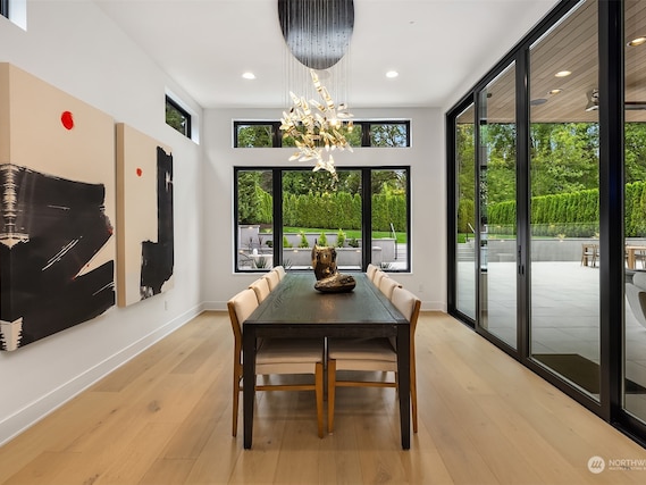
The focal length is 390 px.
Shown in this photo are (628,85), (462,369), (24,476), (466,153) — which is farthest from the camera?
(466,153)

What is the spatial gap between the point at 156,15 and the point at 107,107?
35.7 inches

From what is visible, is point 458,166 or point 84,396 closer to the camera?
point 84,396

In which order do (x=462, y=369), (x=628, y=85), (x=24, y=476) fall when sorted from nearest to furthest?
(x=24, y=476)
(x=628, y=85)
(x=462, y=369)

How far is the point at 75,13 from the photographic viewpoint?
2906mm

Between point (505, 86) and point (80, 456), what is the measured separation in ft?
15.4

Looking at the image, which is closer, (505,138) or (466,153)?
(505,138)

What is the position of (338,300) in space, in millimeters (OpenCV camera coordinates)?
(115, 429, 2901)

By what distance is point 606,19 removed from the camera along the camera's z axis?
102 inches

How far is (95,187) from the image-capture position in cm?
304

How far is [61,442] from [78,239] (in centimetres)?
136

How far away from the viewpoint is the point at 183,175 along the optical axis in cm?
513

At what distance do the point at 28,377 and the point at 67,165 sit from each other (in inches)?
56.5

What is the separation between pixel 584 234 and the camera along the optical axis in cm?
288

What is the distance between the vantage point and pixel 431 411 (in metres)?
2.72

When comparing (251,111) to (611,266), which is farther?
(251,111)

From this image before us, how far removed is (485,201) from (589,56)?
189 cm

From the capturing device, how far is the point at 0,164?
2.18 meters

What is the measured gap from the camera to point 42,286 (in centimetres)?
245

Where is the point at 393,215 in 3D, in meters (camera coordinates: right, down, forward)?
(1.11, -0.43, 6.26)

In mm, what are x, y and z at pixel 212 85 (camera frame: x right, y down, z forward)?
(-1428, -2026, 4997)

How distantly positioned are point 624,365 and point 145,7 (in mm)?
4433

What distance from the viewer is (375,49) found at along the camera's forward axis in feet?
13.3
